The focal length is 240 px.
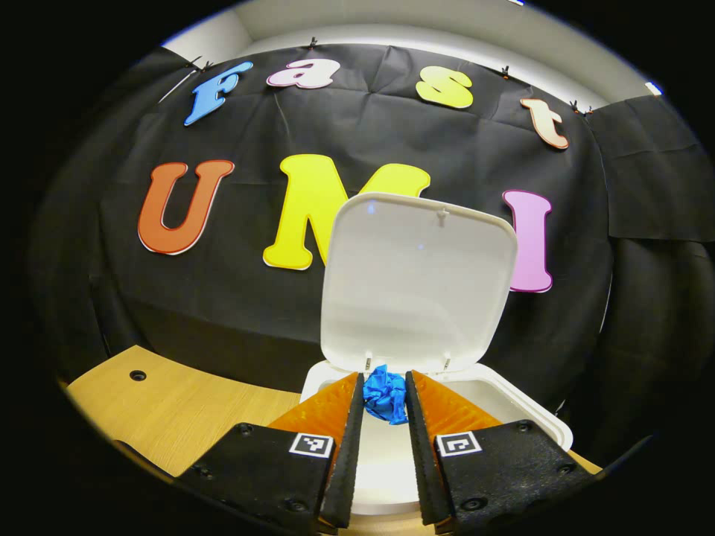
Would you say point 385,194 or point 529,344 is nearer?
point 385,194

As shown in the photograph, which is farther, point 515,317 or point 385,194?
point 515,317

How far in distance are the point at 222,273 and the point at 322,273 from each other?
0.23m

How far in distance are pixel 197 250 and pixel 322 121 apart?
1.506ft

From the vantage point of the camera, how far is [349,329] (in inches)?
8.36

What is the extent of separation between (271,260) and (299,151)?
293 mm

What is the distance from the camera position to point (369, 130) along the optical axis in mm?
502

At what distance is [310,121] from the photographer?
0.49 metres

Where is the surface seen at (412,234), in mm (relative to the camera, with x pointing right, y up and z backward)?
(47, 34, -199)

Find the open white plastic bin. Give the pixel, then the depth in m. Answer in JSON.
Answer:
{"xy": [510, 402], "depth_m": 0.147}

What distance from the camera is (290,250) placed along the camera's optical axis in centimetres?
49.3

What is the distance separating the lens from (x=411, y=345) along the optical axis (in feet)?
0.71

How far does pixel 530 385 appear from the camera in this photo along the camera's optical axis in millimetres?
469

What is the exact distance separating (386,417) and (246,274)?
45.7cm

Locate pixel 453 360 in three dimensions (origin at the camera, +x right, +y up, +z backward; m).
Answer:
(0.099, -0.112, -0.218)

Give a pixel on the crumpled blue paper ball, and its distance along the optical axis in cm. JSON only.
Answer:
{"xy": [384, 395], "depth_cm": 11.9}

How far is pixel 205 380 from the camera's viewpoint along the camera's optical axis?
434 mm

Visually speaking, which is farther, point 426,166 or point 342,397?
point 426,166

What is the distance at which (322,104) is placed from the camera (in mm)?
483
